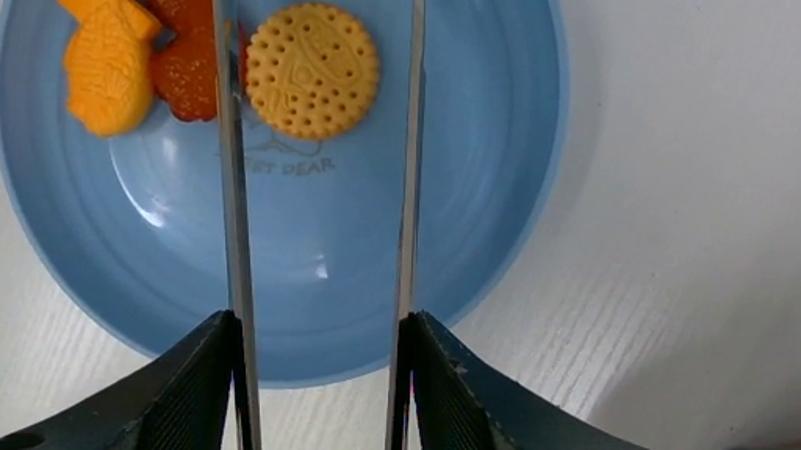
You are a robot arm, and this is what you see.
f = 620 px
<question>How much further along its pointing direction must the tool tip go to reach the level of the food at x=312, y=53?</question>
<answer>106 mm</answer>
<question>what sideways move puts the gripper in line with the blue plate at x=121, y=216?</question>
<answer>79 mm left</answer>
<question>If the hand keeps moving straight where it points, how far until the fingertips are level with the blue plate?</question>
<answer>79 mm</answer>
<question>How far should the hand move laterally to line up with the food at x=312, y=53?</question>
<answer>4 mm left</answer>
